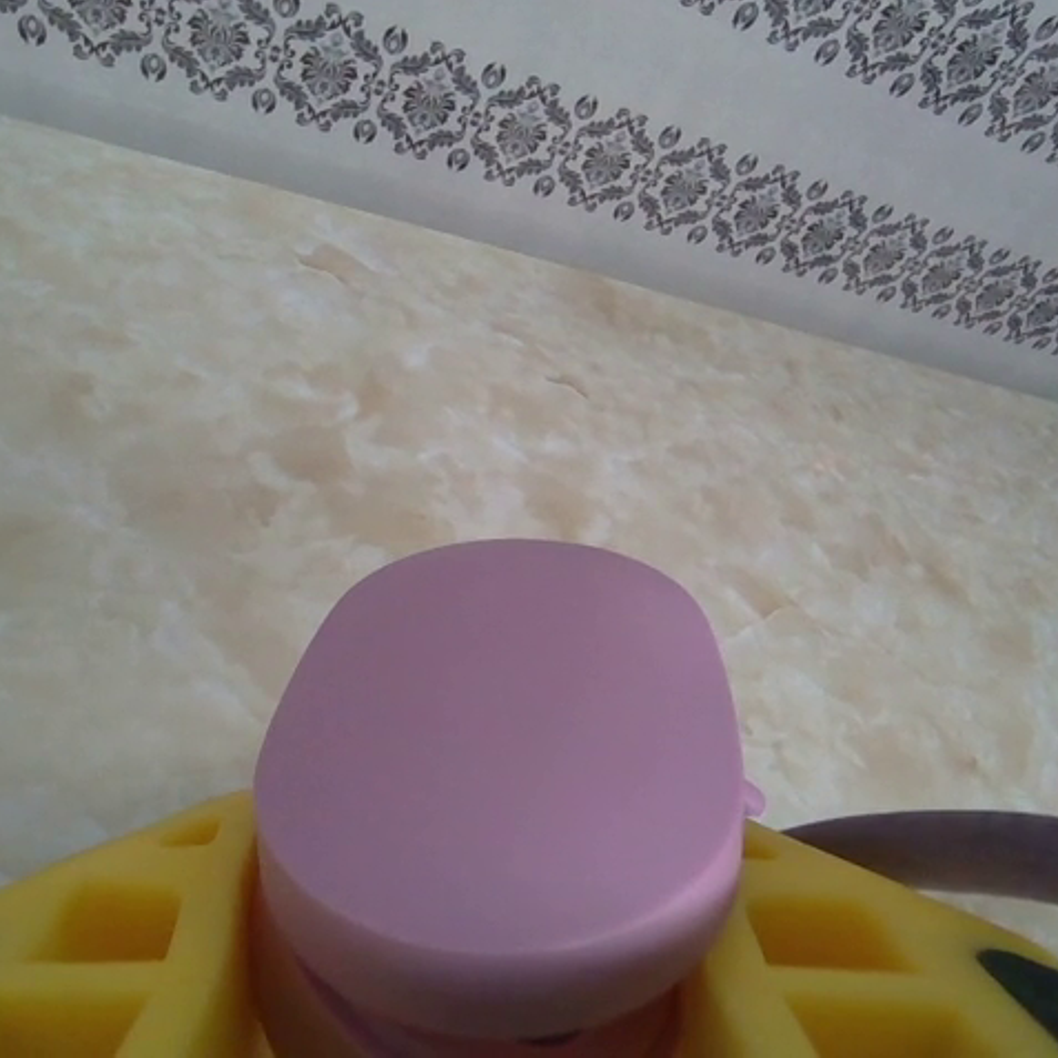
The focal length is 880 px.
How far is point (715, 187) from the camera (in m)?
0.573
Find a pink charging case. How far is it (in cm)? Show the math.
Position in the image: (502, 781)
Edge pixels: (256, 790), (744, 790)
Apparent size = 744 - 256 = 488 px
True size ~ 3.7 cm
Depth = focal length * true size / apparent size = 880 * 3.7 / 488 = 6.7 cm
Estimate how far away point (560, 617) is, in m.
0.082
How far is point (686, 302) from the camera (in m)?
0.628
